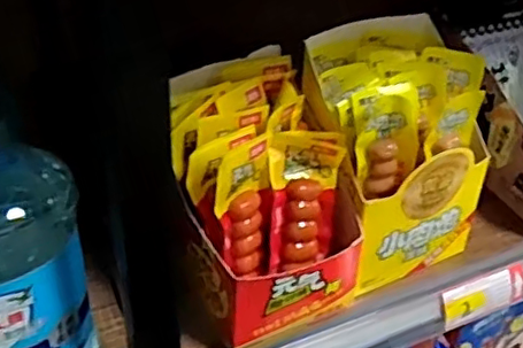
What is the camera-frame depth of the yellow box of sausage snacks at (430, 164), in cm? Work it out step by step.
Edges: (396, 15), (396, 280)
Physical size across the view ~ 23.3 cm
Size in the image = 280 - 15 = 265 px
Focal length ~ 670 px
Depth = focal length * physical size / size in the image = 670 * 23.3 / 265 = 58.9 cm
